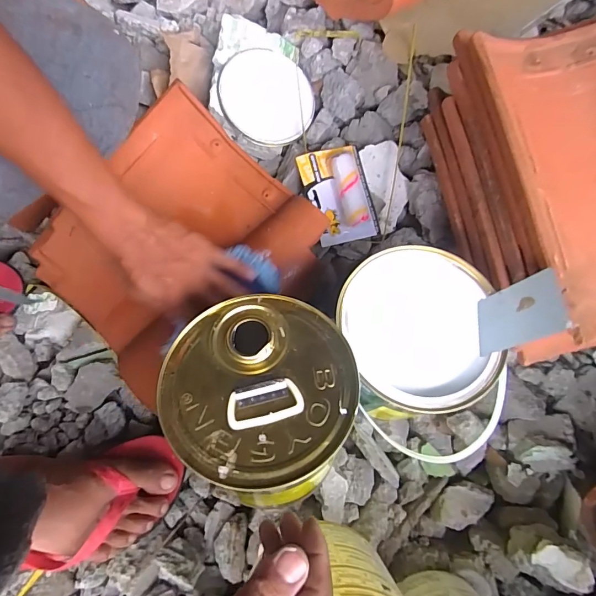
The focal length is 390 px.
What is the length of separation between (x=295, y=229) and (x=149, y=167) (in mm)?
209

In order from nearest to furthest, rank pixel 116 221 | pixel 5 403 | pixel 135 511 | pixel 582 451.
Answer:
pixel 116 221
pixel 135 511
pixel 5 403
pixel 582 451

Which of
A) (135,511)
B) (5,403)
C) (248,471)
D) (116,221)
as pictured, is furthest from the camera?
(5,403)

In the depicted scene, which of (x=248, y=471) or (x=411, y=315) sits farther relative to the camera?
(x=411, y=315)

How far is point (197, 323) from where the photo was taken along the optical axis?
355 millimetres

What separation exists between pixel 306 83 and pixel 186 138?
0.237 meters

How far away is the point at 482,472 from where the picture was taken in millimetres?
587

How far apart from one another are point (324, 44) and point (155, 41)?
10.85 inches

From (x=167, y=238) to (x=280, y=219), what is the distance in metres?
0.142

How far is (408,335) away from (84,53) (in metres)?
0.416

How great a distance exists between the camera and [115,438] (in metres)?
0.512

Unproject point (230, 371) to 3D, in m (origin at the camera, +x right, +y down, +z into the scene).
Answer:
(-0.057, 0.063, 0.335)

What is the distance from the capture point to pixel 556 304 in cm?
32.2

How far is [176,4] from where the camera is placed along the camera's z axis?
675 mm

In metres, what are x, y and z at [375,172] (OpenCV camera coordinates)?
(0.120, -0.194, 0.606)

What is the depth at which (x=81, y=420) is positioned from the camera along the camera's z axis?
53.0 cm

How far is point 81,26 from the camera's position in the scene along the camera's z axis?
377mm

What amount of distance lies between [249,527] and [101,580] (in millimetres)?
177

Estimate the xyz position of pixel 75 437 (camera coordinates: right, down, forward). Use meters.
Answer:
(-0.296, 0.185, 0.521)

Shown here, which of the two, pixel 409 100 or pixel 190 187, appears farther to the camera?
pixel 409 100

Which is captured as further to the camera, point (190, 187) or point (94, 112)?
point (190, 187)

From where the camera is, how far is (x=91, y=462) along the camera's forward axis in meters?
0.462

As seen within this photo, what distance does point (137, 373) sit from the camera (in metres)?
0.500
